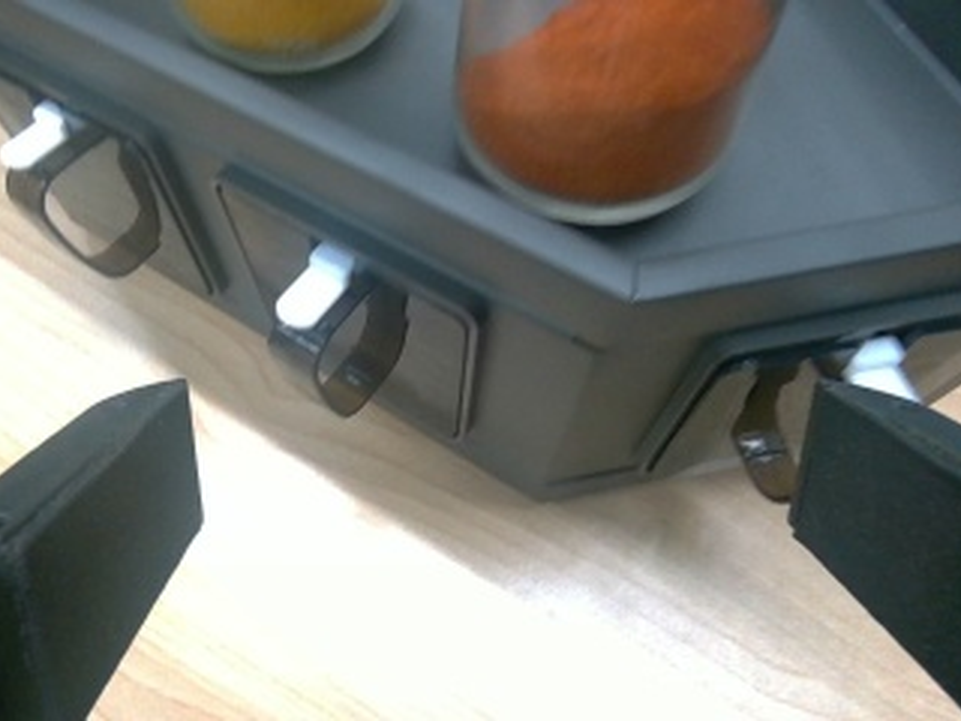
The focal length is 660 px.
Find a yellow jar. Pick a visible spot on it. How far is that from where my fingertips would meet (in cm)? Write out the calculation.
Where the fingertips would meet: at (488, 399), depth ≈ 11.2 cm
Yellow jar: at (277, 37), depth ≈ 15.7 cm
Ahead = object depth - fingertip depth = 15.7 - 11.2 = 4.5 cm
Right of the fingertips ≈ -4.7 cm
Down from the fingertips ≈ -8.4 cm
Distance = √(ahead² + right² + down²) = √(4.5² + (-4.7)² + (-8.4)²) = 10.6 cm
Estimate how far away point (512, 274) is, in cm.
12.8
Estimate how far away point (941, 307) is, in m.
0.139
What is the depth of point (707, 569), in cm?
21.6
